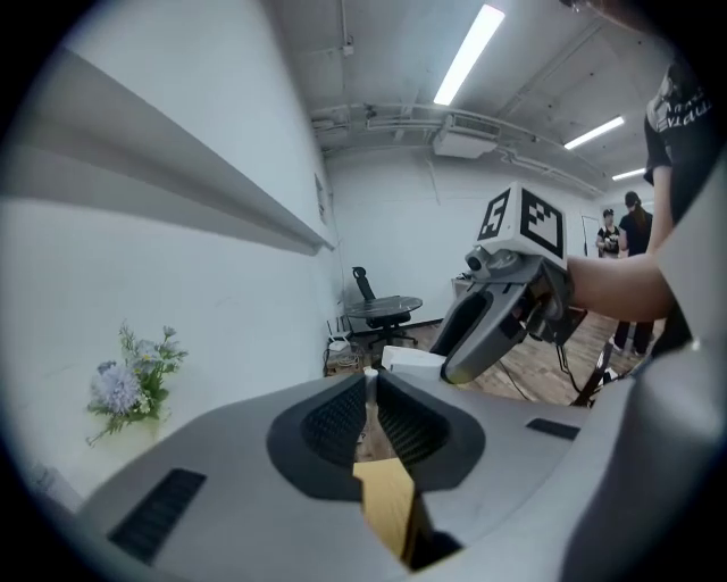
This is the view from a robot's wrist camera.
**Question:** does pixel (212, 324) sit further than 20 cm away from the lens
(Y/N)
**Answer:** Y

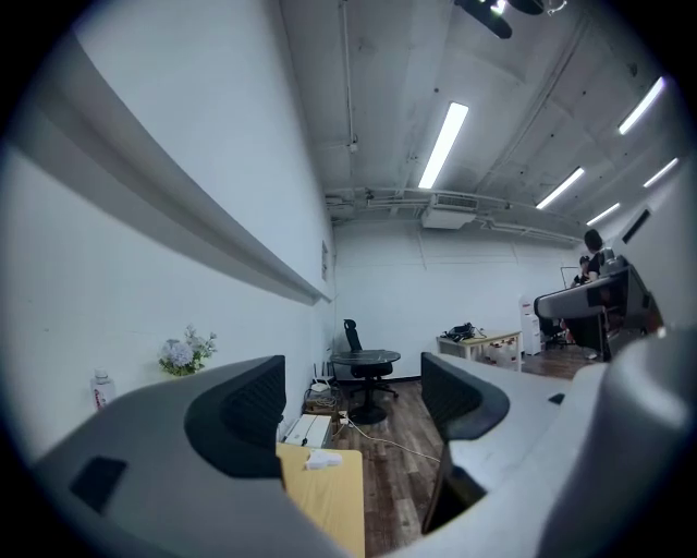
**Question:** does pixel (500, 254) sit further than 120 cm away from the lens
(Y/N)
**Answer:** Y

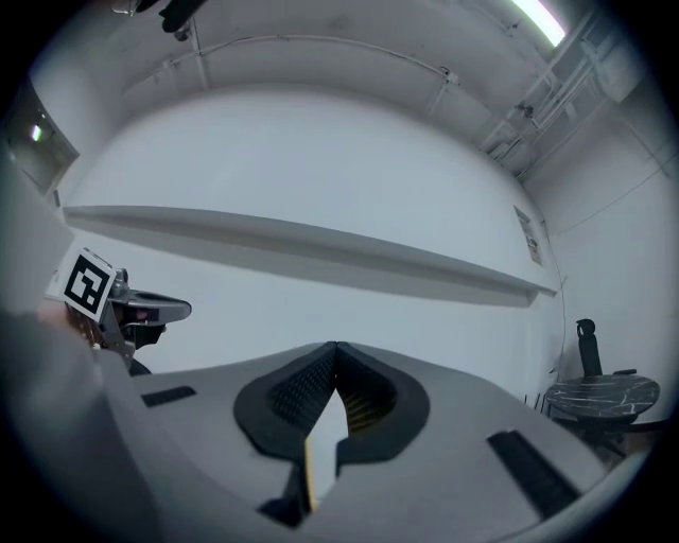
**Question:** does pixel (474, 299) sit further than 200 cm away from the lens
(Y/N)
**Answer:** N

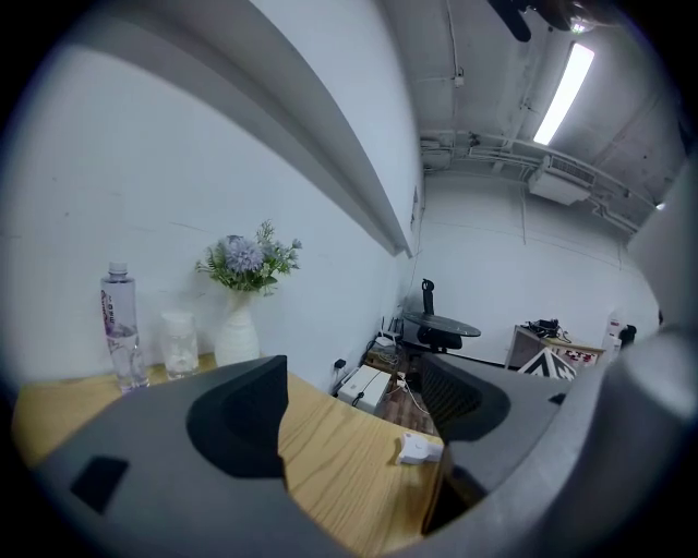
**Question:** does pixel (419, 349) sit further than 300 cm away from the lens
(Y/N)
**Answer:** N

